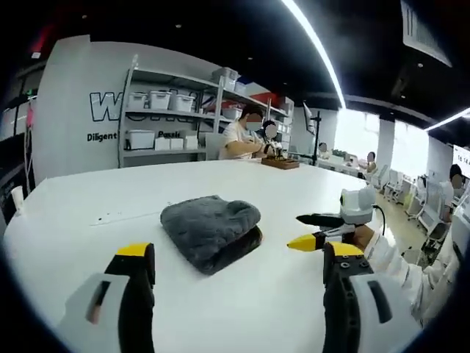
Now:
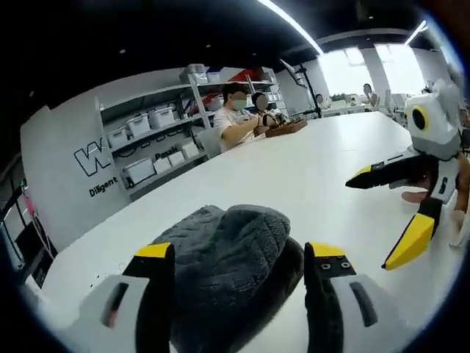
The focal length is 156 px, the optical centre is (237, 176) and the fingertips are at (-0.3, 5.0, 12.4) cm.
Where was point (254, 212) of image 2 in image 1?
[249, 206]
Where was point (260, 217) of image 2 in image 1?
[251, 208]
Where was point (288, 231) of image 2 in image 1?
[258, 221]
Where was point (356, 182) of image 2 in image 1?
[302, 218]
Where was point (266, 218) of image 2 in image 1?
[253, 210]
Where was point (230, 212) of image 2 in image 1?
[236, 201]
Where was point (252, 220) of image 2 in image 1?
[247, 208]
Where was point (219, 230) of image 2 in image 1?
[226, 209]
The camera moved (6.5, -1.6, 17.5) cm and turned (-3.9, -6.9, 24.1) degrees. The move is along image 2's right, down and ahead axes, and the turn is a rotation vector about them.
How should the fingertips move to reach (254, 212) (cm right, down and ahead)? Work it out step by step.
In image 1: (249, 206)
Lens distortion: small
With the camera's turn undone = (249, 206) rotated by (3.9, 6.9, -24.1) degrees = (277, 184)
Shift in y = 184 − 212 = -28 px
Pixels from centre = 184 − 176 = 8 px
Depth = (focal length × move down − pixels from centre × move ahead) ÷ shift = (156 × (-1.6) − 8 × 17.5) ÷ (-28) = (-249.6 − 140) ÷ (-28) = -389.6 ÷ (-28) = 13.9 cm
Right of the camera = (x − centre x) × depth ÷ focal length = (254 − 237) × 13.9 ÷ 156 = 1.5 cm
Down from the camera = (y − centre y) × depth ÷ focal length = (212 − 176) × 13.9 ÷ 156 = 3.2 cm
From the fingertips = (right, down, depth) − fingertips = (1.5, 3.2, 13.9) − (-0.3, 5.0, 12.4) = (1.8, -1.8, 1.5) cm
Would closing now pinch that exact spot? maybe
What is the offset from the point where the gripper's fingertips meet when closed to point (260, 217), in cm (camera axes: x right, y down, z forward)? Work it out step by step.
In image 1: (251, 208)
Lens distortion: small
With the camera's turn undone = (251, 208) rotated by (3.9, 6.9, -24.1) degrees = (279, 185)
Shift in y = 185 − 217 = -32 px
Pixels from centre = 185 − 176 = 9 px
Depth = (focal length × move down − pixels from centre × move ahead) ÷ shift = (156 × (-1.6) − 9 × 17.5) ÷ (-32) = (-249.6 − 157.5) ÷ (-32) = -407.1 ÷ (-32) = 12.7 cm
Right of the camera = (x − centre x) × depth ÷ focal length = (260 − 237) × 12.7 ÷ 156 = 1.9 cm
Down from the camera = (y − centre y) × depth ÷ focal length = (217 − 176) × 12.7 ÷ 156 = 3.3 cm
From the fingertips = (right, down, depth) − fingertips = (1.9, 3.3, 12.7) − (-0.3, 5.0, 12.4) = (2.2, -1.7, 0.3) cm
Would closing now pinch that exact spot? maybe
